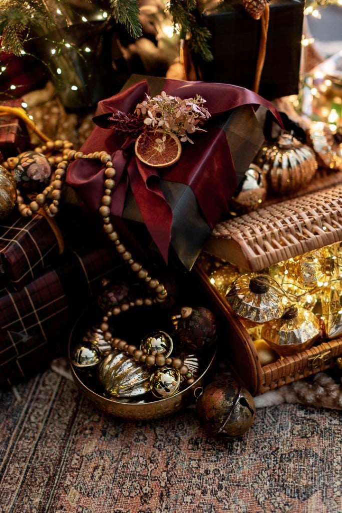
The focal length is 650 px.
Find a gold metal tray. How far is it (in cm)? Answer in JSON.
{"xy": [139, 404], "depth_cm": 94.5}
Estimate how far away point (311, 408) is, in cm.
99.1
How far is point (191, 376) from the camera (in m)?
0.978
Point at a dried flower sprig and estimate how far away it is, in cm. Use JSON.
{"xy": [174, 114], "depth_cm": 93.6}
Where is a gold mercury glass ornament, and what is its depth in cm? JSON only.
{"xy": [287, 165], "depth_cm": 106.9}
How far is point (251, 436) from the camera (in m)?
0.966
